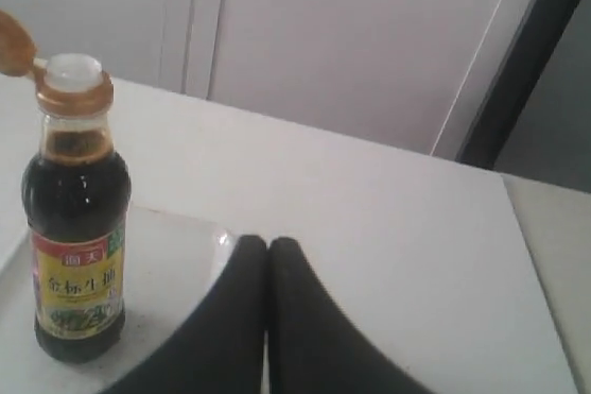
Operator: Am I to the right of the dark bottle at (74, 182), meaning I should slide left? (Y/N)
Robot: Y
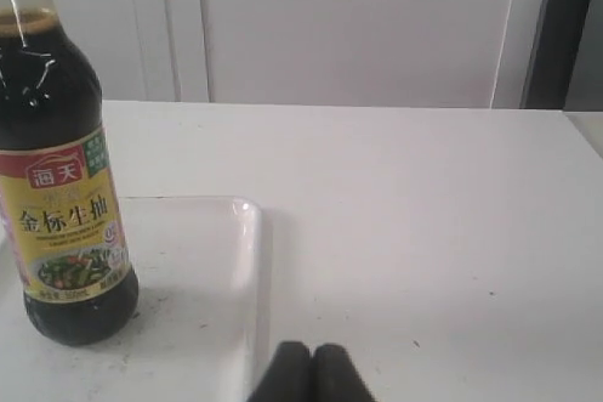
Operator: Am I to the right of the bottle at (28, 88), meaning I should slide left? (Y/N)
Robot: Y
